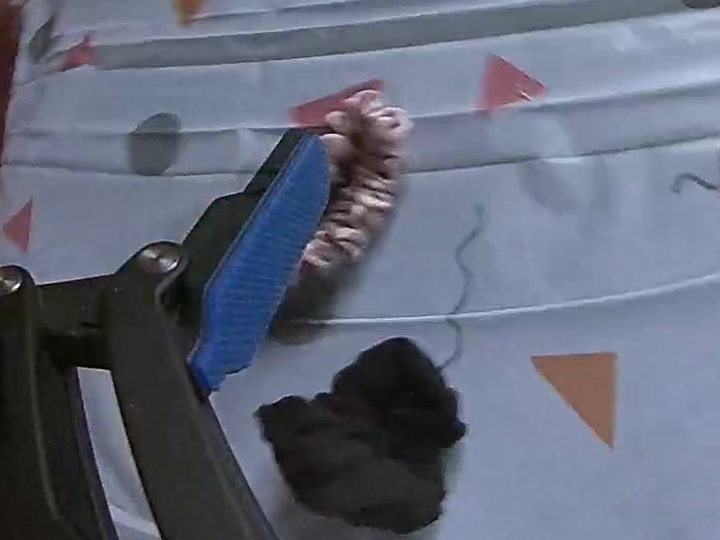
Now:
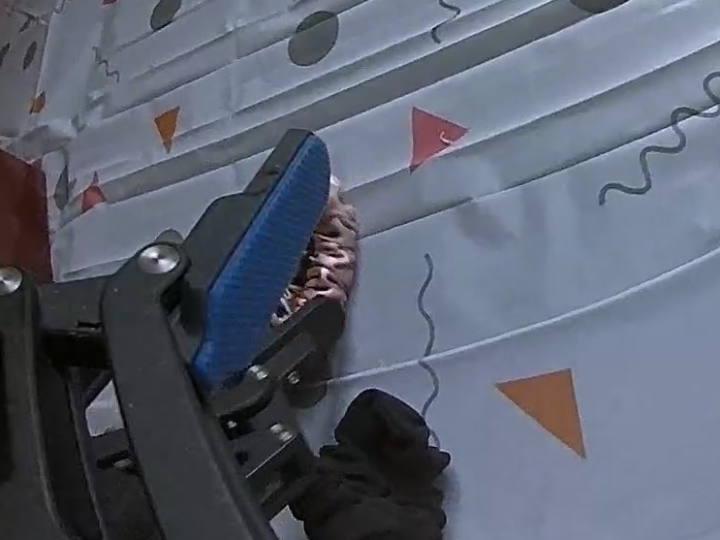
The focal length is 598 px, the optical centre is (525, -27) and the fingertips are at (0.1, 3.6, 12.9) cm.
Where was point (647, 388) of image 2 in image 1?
[690, 384]
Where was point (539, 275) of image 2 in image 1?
[597, 250]
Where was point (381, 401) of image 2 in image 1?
[410, 354]
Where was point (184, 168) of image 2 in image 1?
[203, 52]
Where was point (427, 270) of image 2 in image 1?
[476, 222]
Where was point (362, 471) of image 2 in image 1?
[364, 428]
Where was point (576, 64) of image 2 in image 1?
[669, 51]
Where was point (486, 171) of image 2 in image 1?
[559, 133]
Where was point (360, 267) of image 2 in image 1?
[402, 202]
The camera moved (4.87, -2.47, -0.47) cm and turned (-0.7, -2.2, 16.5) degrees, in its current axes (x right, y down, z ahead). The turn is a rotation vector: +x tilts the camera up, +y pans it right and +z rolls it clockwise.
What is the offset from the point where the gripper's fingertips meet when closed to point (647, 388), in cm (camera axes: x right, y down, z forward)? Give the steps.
Match in image 1: (690, 384)
Lens distortion: too large to triangulate
Depth by eye ≈ 14.3 cm
Right of the camera ≈ 3.6 cm
Down from the camera ≈ 12.3 cm
Offset = (right, down, depth) − fingertips = (3.6, 12.3, 14.3) − (0.1, 3.6, 12.9) = (3.5, 8.7, 1.4) cm
Would closing now pinch that exact spot? no
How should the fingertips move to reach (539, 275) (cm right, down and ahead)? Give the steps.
Match in image 1: (597, 250)
Lens distortion: too large to triangulate
Depth by eye ≈ 17.7 cm
Right of the camera ≈ 0.4 cm
Down from the camera ≈ 9.8 cm
Offset = (right, down, depth) − fingertips = (0.4, 9.8, 17.7) − (0.1, 3.6, 12.9) = (0.3, 6.2, 4.8) cm
Would closing now pinch that exact spot? no
